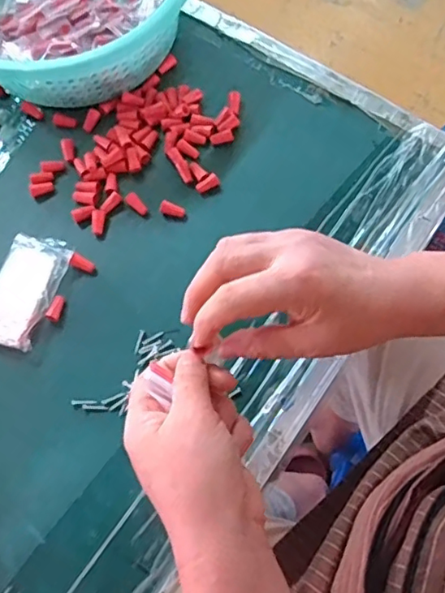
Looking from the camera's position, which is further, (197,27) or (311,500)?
(311,500)

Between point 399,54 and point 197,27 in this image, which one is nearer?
point 197,27

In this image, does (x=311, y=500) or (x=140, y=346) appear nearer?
(x=140, y=346)

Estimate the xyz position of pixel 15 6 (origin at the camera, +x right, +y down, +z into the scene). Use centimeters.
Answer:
(-21.5, -30.3, 59.4)

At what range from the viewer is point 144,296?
1.722ft

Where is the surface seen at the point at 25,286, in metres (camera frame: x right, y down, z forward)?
(-0.177, -0.009, 0.516)

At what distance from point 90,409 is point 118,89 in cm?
31.7

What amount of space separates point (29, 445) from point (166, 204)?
0.802ft

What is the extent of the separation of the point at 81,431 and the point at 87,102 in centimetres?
32.5

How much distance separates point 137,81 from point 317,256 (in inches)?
13.64

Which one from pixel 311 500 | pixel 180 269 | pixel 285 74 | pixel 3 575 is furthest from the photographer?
pixel 311 500

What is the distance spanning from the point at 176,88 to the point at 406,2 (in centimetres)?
129.9

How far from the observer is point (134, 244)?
21.31 inches

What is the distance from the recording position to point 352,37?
1.589 m

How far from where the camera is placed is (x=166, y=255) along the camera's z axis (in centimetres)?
53.7

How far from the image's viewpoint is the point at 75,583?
440 mm

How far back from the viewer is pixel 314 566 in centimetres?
44.9

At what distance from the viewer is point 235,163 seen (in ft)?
1.840

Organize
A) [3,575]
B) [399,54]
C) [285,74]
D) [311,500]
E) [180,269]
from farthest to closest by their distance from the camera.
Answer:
[399,54] → [311,500] → [285,74] → [180,269] → [3,575]

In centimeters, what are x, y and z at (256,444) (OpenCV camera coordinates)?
(2.8, 12.1, 46.4)

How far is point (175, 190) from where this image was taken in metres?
0.549

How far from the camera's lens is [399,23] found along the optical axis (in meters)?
1.578

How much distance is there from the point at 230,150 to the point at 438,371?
30.2cm
